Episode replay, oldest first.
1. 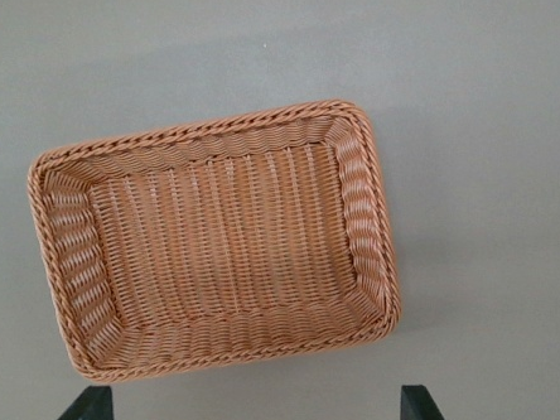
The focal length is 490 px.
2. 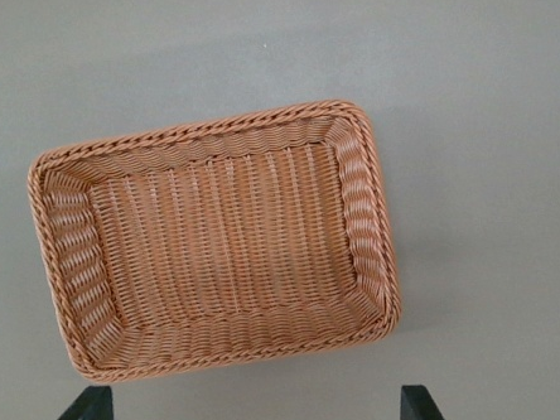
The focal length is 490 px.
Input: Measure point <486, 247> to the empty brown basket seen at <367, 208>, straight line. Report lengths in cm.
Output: approx. 15.7 cm
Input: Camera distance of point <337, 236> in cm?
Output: approx. 54.1 cm
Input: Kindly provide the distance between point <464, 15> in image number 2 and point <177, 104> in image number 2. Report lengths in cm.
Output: approx. 32.1 cm
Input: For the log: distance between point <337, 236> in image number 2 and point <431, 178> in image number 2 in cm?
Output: approx. 12.1 cm
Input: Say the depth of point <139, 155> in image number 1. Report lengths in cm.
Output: approx. 50.0 cm
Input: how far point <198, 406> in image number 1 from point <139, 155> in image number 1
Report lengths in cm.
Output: approx. 29.8 cm
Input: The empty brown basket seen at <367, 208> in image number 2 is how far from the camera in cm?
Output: approx. 48.8 cm
